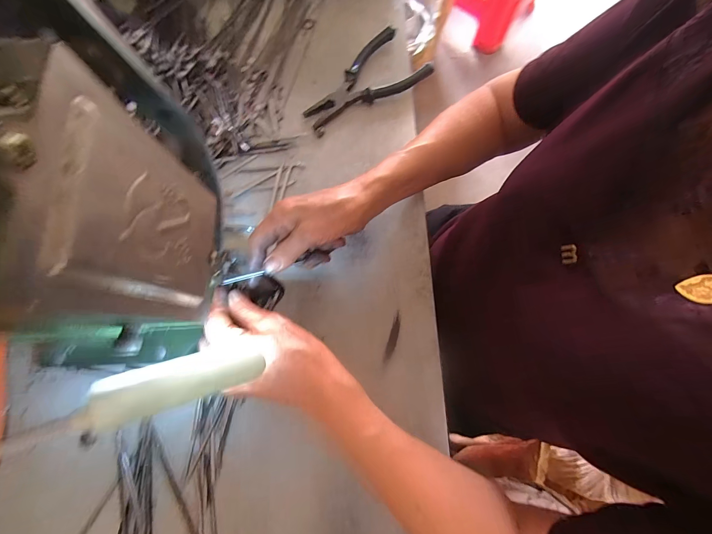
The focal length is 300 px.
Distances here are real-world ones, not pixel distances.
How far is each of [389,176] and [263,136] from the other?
0.202 meters

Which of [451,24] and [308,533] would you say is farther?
[451,24]

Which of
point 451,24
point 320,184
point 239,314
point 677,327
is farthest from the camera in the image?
point 451,24

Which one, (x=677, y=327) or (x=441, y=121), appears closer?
(x=677, y=327)

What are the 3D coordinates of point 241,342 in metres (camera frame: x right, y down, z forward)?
(-0.084, 0.056, 0.220)

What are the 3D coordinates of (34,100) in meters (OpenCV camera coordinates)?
(-0.102, -0.053, 0.095)

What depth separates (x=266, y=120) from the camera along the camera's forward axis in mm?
396

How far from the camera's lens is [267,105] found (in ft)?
1.321

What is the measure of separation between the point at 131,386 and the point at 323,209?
181 mm

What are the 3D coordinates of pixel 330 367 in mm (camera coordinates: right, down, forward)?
(-20, 77, 229)

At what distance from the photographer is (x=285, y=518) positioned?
298 millimetres

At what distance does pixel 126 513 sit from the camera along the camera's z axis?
298mm

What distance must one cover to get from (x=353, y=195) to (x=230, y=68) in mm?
291

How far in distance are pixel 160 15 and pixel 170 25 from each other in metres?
0.017

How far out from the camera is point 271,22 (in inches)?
17.18

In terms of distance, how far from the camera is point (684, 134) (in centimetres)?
15.7

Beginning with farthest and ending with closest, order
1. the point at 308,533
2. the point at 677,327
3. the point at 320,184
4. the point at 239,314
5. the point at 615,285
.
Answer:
the point at 320,184
the point at 308,533
the point at 239,314
the point at 615,285
the point at 677,327

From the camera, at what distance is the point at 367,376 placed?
32.9 centimetres

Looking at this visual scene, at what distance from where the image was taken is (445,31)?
4.311 feet

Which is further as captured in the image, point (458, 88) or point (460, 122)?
point (458, 88)

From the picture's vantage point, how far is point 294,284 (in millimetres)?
347

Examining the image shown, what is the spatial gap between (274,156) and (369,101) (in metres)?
0.148

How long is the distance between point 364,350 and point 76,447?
31.7cm
